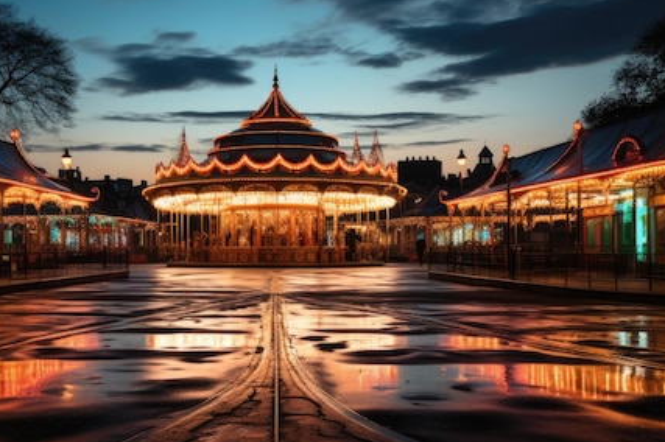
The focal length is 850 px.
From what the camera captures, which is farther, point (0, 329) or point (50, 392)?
point (0, 329)

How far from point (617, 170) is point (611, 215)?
409 inches

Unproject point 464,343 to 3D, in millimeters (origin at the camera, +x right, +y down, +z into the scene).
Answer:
(2114, 1963, 13767)

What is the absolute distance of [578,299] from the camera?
25300 millimetres

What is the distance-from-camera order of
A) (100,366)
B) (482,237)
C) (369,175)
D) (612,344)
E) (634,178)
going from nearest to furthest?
(100,366) → (612,344) → (634,178) → (369,175) → (482,237)

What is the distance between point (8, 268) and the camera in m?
37.9

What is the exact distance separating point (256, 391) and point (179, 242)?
71036mm

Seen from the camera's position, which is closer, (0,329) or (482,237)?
(0,329)

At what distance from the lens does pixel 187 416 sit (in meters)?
7.65

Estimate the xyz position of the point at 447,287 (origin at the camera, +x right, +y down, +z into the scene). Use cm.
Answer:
(429, 248, 3209)

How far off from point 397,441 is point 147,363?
5302 millimetres

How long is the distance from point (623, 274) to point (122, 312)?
2465 cm

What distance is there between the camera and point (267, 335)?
14.6m

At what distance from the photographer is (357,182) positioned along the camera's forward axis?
56.2m

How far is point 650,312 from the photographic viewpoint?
2088cm

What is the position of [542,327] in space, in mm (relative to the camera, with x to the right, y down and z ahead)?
(3993, 2037, 16472)

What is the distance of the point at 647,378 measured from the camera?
33.6 ft

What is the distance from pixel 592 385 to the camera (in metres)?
9.72

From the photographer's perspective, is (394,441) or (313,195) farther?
(313,195)

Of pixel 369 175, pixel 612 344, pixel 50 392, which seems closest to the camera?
pixel 50 392

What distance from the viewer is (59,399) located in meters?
8.47

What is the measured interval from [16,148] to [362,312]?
93.3 feet

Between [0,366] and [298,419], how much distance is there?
506 centimetres
